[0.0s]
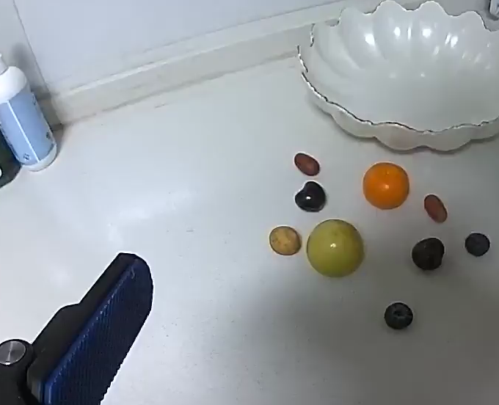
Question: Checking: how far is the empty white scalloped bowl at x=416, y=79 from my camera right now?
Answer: Roughly 21 inches.

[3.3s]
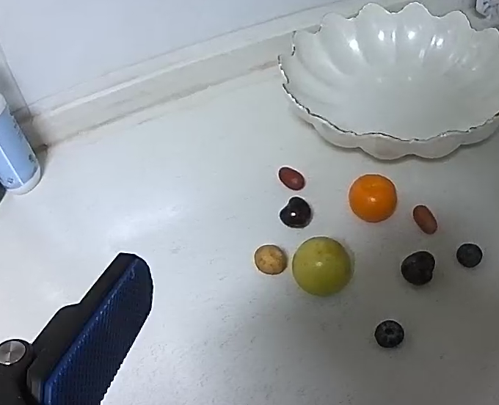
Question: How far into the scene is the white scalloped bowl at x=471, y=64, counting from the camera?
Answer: Roughly 20 inches.

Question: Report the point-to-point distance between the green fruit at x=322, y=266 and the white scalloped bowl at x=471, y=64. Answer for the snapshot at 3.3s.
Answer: Roughly 14 inches.

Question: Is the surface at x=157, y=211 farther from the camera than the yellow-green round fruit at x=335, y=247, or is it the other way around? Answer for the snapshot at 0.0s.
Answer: The surface at x=157, y=211.

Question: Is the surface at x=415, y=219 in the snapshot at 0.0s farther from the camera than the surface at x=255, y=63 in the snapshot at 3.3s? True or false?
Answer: False.

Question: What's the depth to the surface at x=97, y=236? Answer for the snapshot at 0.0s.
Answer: Roughly 18 inches.

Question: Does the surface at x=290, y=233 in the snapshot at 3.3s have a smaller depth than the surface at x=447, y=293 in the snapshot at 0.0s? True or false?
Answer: False.

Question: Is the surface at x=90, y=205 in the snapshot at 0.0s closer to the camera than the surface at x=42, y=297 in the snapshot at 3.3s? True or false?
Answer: False.

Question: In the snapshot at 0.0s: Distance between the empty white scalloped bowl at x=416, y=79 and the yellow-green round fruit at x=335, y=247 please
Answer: Roughly 12 inches.

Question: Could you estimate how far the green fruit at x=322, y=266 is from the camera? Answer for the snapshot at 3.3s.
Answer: Roughly 14 inches.

